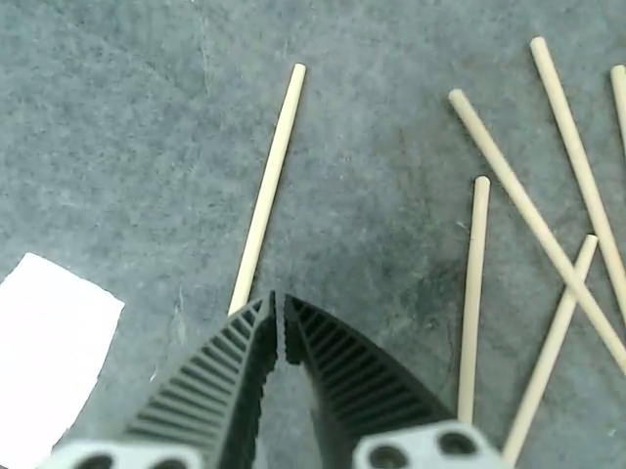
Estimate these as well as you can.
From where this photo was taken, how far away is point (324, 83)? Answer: About 17.0 cm
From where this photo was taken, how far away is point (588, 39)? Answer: About 19.1 cm
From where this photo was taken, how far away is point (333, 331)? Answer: About 10.9 cm
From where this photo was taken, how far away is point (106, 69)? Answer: About 15.6 cm
